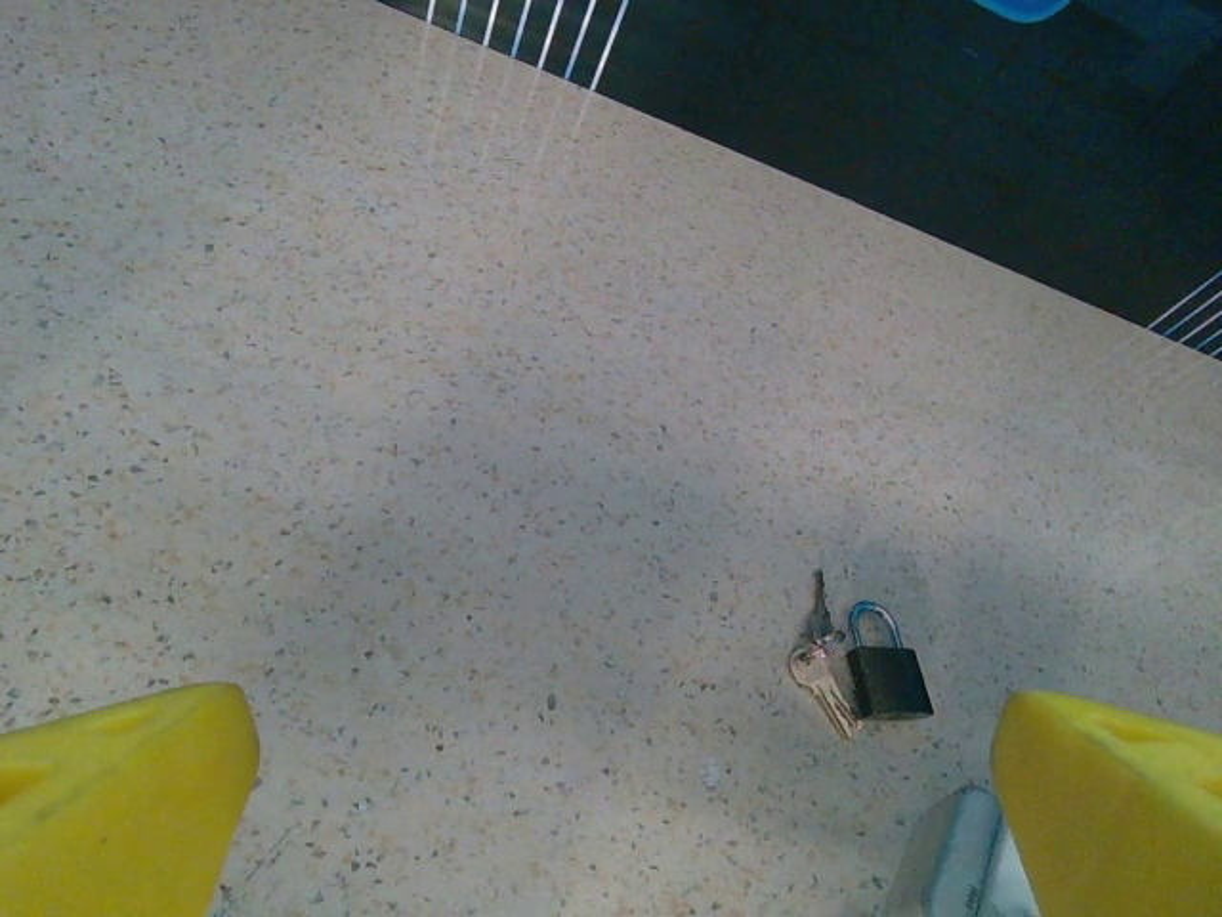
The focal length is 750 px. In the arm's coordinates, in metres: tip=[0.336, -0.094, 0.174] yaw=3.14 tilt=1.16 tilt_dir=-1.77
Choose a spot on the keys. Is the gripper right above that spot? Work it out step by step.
Keys: at (820, 671)
Spot straight below the gripper: (399, 884)
Offset right in the picture ≈ 0.157 m
Offset up in the picture ≈ 0.086 m
Picture right, in the arm's axes = (cos(yaw), sin(yaw)) = (cos(3.14), sin(3.14)) = (-1.000, 0.002)
Picture up, in the arm's axes = (-sin(yaw), cos(yaw)) = (-0.002, -1.000)
Move = offset right · picture right + offset up · picture up = 0.157 · (-1.000, 0.002) + 0.086 · (-0.002, -1.000) = (-0.157, -0.086) m
Target = tip + move = (0.336, -0.094) + (-0.157, -0.086) = (0.179, -0.180) m
Distance to move = √((-0.157)² + (-0.086)²) = 0.179 m
Lined up (within 0.02 m)? 0.179 ≥ 0.02, so no
